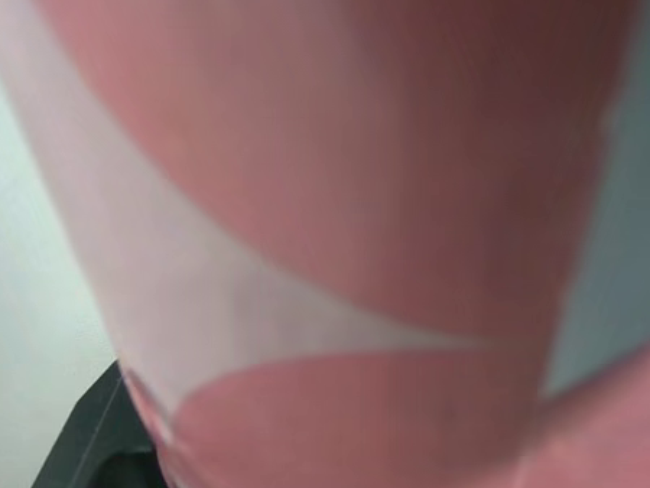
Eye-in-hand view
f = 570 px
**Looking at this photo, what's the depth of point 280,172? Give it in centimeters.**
The depth is 7.2 centimeters.

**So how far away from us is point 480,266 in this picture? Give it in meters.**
Around 0.070 meters.

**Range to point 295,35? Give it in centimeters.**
It's about 7.1 centimeters away.

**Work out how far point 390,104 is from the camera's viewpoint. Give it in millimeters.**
Looks like 71 millimeters.

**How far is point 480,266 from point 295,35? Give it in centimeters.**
Estimated: 3.7 centimeters.

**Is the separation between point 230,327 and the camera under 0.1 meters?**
yes

